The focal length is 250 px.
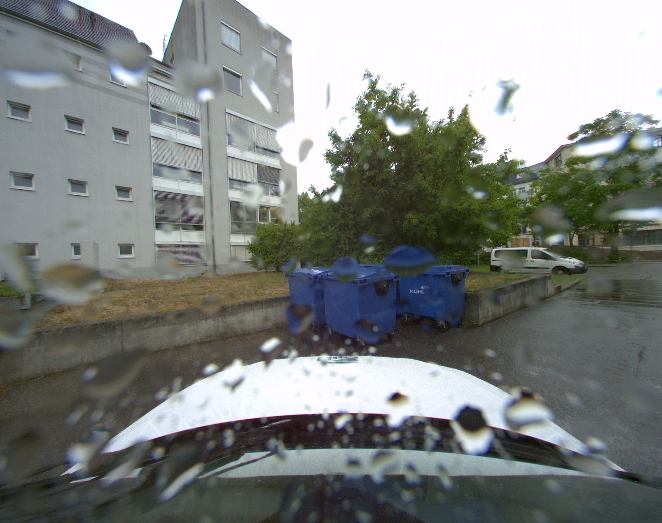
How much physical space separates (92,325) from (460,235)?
10.9 meters

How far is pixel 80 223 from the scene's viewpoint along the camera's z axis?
1251cm

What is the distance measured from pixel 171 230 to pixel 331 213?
11101mm

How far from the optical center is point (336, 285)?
455 cm

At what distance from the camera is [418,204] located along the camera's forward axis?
903cm

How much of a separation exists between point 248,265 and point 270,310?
44.6ft

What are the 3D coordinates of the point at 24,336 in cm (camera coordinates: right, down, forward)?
(-423, 102, 353)

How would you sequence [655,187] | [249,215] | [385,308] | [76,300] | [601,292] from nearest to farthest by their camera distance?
1. [385,308]
2. [76,300]
3. [601,292]
4. [249,215]
5. [655,187]

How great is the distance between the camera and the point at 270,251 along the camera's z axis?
14633 mm

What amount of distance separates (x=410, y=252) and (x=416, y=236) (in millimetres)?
2178

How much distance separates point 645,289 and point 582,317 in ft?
23.0

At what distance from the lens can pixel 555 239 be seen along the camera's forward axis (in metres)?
51.7

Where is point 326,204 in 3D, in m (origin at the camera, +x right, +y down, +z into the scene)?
(-0.17, -2.33, 10.40)

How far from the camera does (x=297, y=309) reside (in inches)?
224

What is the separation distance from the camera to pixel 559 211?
27685 mm

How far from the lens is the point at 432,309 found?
197 inches

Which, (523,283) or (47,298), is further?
(47,298)

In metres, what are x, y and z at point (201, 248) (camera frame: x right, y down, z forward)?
(-8.32, -0.85, 16.32)

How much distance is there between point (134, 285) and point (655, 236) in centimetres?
7014

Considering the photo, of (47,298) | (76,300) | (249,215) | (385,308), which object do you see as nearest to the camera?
(385,308)

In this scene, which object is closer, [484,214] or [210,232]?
[484,214]

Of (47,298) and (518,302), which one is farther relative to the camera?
(47,298)

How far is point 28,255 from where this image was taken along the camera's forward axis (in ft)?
37.6
